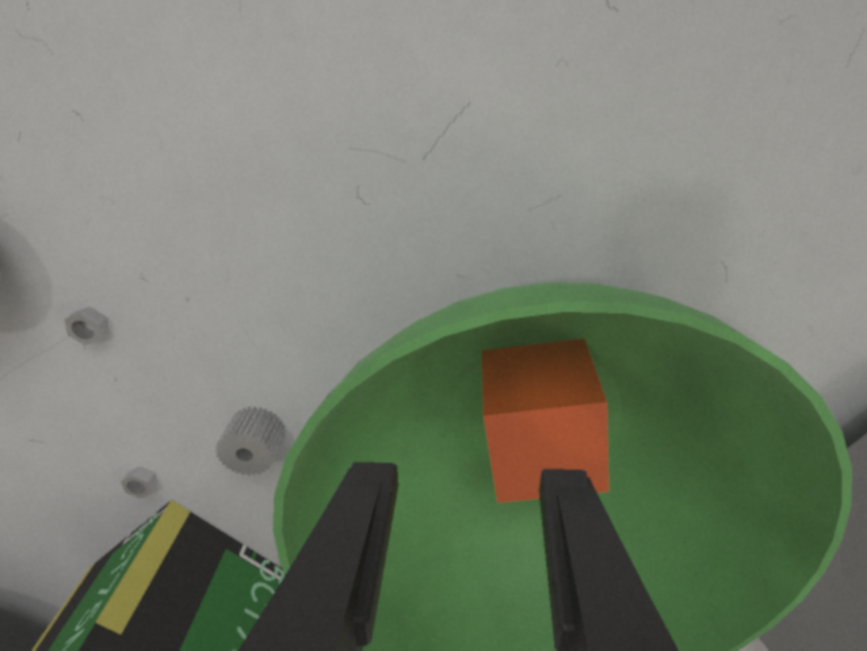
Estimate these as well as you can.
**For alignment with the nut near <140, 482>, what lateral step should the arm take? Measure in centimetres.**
Just about 16.0 cm left.

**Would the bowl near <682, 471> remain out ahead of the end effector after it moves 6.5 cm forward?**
yes

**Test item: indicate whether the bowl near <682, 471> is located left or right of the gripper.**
Right, that's it.

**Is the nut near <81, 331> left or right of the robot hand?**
It's left for the nut near <81, 331>.

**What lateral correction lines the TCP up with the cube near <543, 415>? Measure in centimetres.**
It's 2.4 cm right.

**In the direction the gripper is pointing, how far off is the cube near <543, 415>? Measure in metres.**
The cube near <543, 415> is 0.073 m ahead.

